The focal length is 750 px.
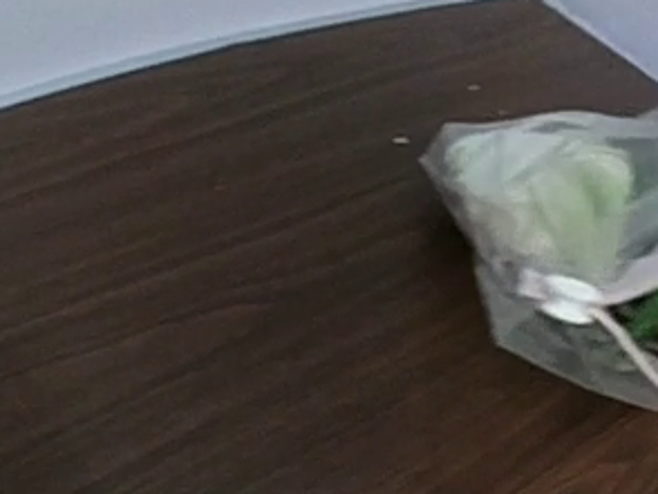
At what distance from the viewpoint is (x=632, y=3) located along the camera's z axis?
0.741 meters

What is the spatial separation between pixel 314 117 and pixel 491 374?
0.774ft

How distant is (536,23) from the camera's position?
28.53 inches

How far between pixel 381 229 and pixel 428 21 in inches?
11.95

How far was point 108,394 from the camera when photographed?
347mm

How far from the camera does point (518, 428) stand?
0.367 m

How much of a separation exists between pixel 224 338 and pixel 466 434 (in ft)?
0.431

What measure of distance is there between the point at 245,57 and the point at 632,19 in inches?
17.27

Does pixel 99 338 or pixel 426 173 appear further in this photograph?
pixel 426 173

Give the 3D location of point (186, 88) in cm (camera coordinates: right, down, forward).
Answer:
(-10.5, -11.4, 53.5)

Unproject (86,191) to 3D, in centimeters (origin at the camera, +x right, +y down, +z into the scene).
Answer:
(-14.8, -3.4, 44.3)

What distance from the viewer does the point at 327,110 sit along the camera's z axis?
54.3cm

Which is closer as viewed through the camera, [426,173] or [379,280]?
[379,280]

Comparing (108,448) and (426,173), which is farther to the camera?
(426,173)

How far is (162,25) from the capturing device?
1.880ft

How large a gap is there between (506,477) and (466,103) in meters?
0.330

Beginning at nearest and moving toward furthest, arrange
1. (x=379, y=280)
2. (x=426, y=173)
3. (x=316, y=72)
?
1. (x=379, y=280)
2. (x=426, y=173)
3. (x=316, y=72)

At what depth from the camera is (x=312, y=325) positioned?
396 millimetres

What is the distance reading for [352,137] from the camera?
0.524m

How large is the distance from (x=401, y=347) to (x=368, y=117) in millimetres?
213

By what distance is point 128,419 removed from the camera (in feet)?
1.112

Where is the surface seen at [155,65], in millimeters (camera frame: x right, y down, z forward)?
(-133, -136, 552)

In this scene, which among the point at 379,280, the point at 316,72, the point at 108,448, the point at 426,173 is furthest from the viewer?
the point at 316,72
